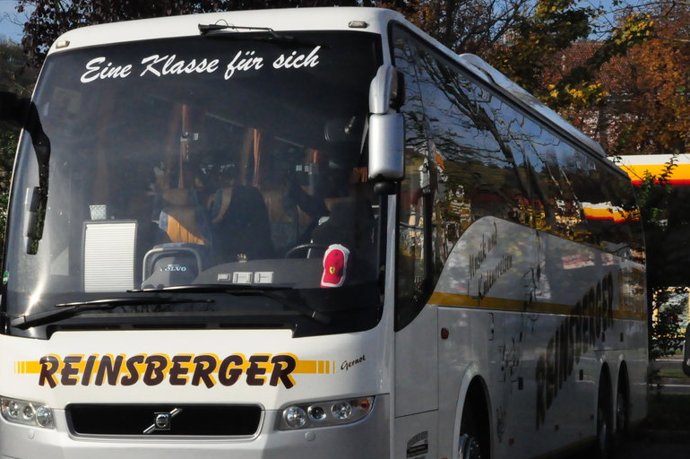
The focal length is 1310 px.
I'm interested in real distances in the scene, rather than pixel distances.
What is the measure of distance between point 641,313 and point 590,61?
5.70 metres

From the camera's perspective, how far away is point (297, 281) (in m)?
7.35

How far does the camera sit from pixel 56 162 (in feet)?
26.2

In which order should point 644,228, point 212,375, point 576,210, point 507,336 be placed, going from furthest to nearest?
point 644,228 → point 576,210 → point 507,336 → point 212,375

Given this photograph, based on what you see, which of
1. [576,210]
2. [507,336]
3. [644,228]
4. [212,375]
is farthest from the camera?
[644,228]

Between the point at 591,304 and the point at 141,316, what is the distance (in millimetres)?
7621

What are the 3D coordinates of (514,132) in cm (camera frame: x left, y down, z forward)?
(-147, -84, 1146)

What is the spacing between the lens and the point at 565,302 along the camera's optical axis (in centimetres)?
1271

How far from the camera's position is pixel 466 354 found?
29.7ft

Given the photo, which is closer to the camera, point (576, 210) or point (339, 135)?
point (339, 135)

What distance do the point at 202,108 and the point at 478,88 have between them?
3251 millimetres

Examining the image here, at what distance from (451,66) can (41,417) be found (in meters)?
4.04

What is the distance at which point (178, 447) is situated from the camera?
23.9ft

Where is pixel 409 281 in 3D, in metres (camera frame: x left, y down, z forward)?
(-0.38, 0.31, 7.87)

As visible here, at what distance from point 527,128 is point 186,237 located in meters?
5.28

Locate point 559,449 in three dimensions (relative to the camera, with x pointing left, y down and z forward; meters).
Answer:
(-2.00, 2.05, 12.20)

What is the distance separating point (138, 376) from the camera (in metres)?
7.40

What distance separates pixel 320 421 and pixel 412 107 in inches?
89.8

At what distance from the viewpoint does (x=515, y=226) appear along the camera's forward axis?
35.7 feet

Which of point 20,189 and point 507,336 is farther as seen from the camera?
point 507,336

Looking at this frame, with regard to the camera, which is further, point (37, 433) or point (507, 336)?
point (507, 336)

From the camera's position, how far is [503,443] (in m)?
9.93

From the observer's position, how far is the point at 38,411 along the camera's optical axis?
24.9ft
